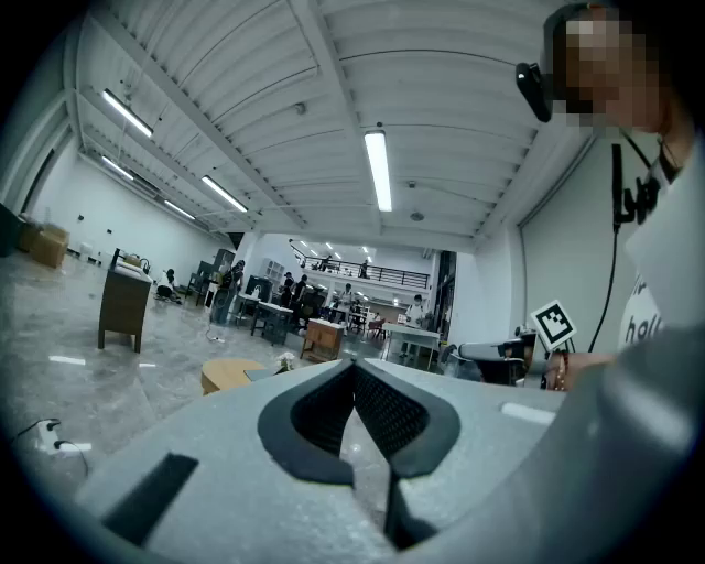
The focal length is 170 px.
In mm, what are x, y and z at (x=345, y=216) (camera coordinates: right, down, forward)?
(-150, -1229, 3276)

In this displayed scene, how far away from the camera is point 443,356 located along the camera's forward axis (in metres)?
2.696

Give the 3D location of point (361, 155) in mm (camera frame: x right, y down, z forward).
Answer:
(106, -1385, 1656)

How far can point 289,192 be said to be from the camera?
281.6 cm

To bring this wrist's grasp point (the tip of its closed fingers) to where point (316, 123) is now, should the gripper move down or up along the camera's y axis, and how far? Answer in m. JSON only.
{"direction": "up", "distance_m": 1.753}

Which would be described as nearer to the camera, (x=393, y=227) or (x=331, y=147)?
(x=331, y=147)

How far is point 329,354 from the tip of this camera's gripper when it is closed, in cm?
323.0

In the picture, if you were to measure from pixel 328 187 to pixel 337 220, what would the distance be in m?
1.023

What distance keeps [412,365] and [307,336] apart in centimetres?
225.1

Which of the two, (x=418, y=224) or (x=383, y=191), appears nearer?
(x=383, y=191)

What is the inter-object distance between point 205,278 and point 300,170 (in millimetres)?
4422

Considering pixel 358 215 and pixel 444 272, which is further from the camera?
pixel 444 272

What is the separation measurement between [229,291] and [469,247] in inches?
204.26

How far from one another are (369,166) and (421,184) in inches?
29.64

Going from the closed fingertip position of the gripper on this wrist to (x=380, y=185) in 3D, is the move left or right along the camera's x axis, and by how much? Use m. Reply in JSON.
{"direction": "right", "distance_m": 0.321}

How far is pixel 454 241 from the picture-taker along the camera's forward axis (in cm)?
293.0

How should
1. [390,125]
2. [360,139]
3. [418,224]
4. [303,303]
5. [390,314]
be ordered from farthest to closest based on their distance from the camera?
[390,314], [303,303], [418,224], [360,139], [390,125]

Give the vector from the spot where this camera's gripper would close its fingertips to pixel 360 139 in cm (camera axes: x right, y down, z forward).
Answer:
(8.0, -154.1, 138.4)

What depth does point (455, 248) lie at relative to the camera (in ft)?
9.561

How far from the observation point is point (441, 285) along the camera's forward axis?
17.384 feet

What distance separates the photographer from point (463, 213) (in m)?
2.251

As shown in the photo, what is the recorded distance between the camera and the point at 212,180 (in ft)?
7.214

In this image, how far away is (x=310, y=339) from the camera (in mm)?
2801

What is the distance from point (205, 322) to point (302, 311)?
222.8cm

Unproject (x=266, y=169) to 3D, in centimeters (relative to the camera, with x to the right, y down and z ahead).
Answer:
(-141.9, -176.2, 225.7)

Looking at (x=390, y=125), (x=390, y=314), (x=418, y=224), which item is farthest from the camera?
(x=390, y=314)

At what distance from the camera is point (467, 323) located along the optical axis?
107.04 inches
